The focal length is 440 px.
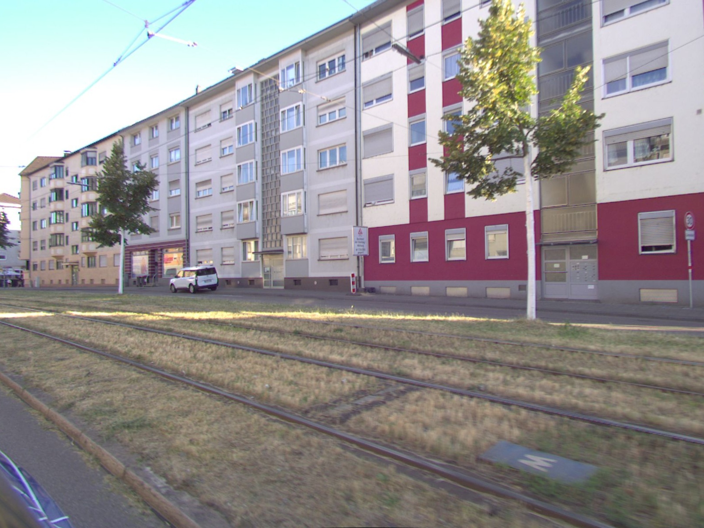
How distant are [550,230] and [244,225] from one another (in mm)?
21475

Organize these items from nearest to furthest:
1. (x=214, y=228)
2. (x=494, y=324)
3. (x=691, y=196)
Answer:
(x=494, y=324)
(x=691, y=196)
(x=214, y=228)

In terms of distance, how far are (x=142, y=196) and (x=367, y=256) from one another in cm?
1286

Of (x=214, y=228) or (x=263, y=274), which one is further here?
(x=214, y=228)

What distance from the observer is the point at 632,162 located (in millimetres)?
15913

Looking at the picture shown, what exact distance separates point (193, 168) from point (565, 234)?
3046 centimetres

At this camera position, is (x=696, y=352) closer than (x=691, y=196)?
Yes

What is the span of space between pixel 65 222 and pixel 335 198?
45096 millimetres

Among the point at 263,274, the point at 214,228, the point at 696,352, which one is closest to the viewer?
the point at 696,352

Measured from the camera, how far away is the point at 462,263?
20.8 m

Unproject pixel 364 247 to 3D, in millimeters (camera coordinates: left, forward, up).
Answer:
(-699, 24472, 912)

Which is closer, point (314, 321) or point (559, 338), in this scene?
point (559, 338)

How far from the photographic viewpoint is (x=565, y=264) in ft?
58.2

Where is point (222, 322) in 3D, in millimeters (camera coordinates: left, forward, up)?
(3058, 10556, -1349)

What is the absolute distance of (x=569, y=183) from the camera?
841 inches

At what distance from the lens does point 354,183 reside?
1012 inches

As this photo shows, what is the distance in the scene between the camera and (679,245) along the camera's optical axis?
49.0ft

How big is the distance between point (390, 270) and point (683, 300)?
43.1 ft

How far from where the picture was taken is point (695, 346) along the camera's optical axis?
6.39 metres

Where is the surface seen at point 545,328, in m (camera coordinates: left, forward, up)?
(-3.94, 8.77, -1.27)

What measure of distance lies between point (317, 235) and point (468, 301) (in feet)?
40.0

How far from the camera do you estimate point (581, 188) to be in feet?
74.6

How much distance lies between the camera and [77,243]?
53.8 m
